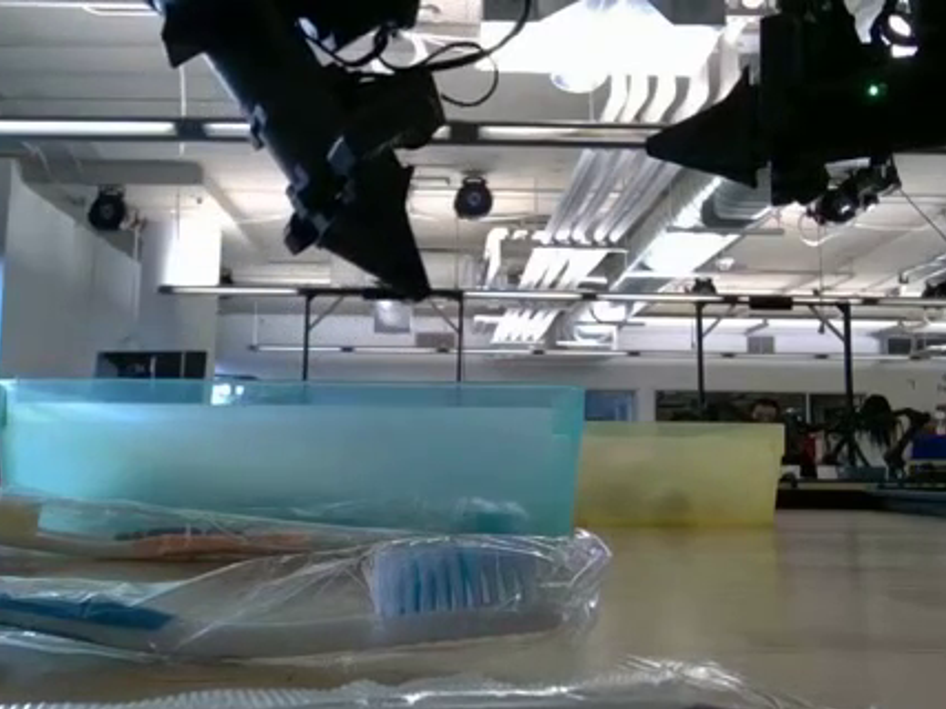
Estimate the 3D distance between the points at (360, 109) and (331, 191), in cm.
9.1
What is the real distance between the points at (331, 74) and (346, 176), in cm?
9.4
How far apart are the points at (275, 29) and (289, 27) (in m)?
0.009
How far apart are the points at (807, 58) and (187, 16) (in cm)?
34.5
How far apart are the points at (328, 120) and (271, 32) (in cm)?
5.9
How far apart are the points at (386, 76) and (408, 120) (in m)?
0.093
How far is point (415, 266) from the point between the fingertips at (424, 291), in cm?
1.8
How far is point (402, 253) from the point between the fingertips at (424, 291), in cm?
3.0
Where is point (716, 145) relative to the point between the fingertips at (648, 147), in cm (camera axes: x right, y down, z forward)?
3.3, 1.2, -3.8
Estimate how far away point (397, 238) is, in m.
0.449
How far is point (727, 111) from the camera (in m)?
0.471
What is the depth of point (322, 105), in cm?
42.3
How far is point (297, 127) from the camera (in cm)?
42.3
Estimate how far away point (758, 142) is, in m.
0.450
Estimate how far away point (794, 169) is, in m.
0.517
